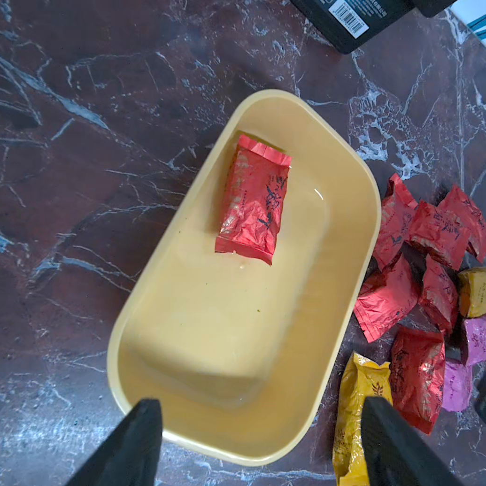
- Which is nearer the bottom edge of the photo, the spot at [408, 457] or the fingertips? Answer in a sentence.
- The spot at [408, 457] is nearer the bottom of the photo than the fingertips.
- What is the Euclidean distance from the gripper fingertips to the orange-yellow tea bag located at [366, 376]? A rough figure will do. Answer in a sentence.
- The Euclidean distance from the gripper fingertips to the orange-yellow tea bag located at [366, 376] is 11 inches.
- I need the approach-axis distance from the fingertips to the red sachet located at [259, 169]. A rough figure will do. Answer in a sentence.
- Only counting the approach direction, the red sachet located at [259, 169] is forward of the fingertip plane by 8 inches.
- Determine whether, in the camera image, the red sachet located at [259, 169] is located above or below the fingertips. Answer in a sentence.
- In the camera image, the red sachet located at [259, 169] is above the fingertips.
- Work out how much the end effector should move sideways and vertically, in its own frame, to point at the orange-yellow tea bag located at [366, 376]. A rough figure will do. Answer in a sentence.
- To center the orange-yellow tea bag located at [366, 376] on the tool axis, the gripper moves 4 inches right and 7 inches down.
